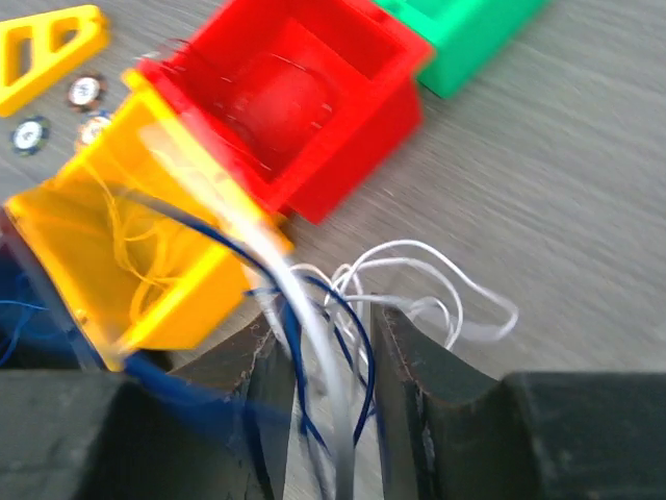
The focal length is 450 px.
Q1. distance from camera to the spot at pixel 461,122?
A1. Depth: 29.7cm.

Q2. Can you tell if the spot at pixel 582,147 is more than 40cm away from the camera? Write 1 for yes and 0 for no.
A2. 0

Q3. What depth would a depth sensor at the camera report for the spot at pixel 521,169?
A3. Depth: 27.8cm.

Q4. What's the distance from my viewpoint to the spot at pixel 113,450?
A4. Close to 3.4cm.

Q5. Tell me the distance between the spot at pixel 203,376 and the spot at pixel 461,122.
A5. It's about 26.6cm.

